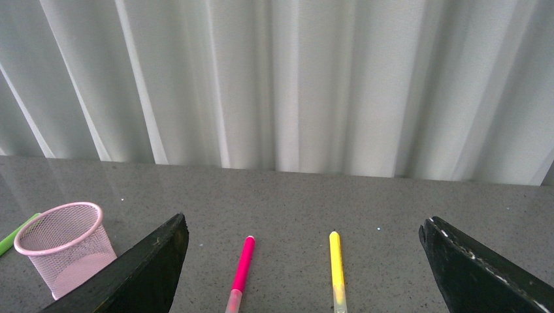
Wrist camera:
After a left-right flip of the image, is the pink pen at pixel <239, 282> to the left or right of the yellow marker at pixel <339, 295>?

Right

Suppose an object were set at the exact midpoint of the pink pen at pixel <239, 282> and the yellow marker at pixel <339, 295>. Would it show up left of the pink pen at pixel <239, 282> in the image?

No

